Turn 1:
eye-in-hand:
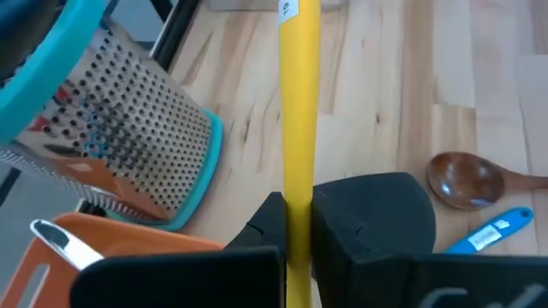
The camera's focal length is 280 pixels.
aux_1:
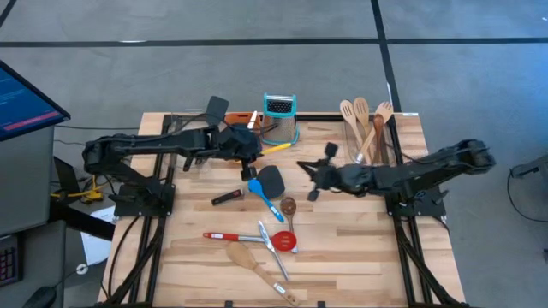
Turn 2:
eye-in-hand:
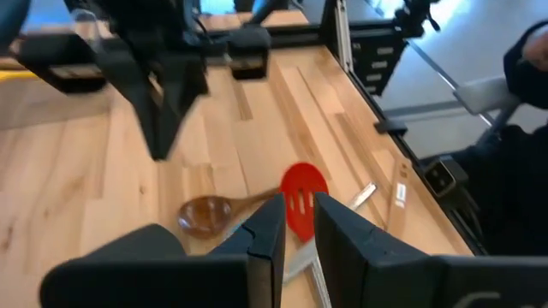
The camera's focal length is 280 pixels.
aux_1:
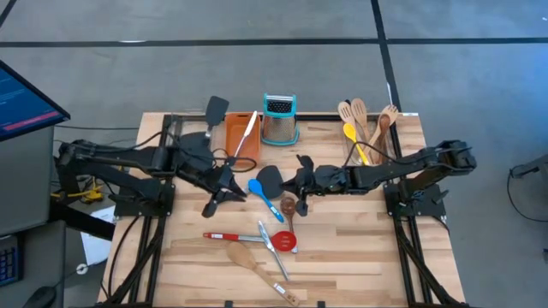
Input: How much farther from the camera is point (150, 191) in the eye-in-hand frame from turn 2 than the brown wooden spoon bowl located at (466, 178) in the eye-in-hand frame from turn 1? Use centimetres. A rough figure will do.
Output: 14 centimetres
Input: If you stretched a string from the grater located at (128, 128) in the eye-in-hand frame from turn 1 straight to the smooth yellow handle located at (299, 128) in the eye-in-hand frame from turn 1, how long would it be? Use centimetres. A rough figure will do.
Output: 17 centimetres
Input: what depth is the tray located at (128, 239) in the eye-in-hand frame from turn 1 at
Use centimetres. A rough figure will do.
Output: 25 centimetres
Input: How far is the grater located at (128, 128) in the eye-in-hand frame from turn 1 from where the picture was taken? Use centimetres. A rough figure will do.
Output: 21 centimetres
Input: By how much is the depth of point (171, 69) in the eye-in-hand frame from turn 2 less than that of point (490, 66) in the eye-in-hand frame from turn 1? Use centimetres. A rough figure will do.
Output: 11 centimetres
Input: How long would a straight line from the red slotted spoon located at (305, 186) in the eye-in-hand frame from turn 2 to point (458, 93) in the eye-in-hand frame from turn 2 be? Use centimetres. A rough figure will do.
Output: 61 centimetres
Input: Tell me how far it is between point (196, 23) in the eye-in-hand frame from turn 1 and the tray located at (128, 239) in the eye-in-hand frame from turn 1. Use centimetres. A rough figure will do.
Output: 34 centimetres
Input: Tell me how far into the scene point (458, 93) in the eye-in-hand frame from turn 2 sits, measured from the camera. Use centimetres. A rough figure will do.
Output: 74 centimetres
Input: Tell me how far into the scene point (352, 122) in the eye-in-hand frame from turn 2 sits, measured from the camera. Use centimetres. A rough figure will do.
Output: 52 centimetres
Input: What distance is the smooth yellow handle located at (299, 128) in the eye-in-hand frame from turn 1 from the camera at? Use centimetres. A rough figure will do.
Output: 9 centimetres
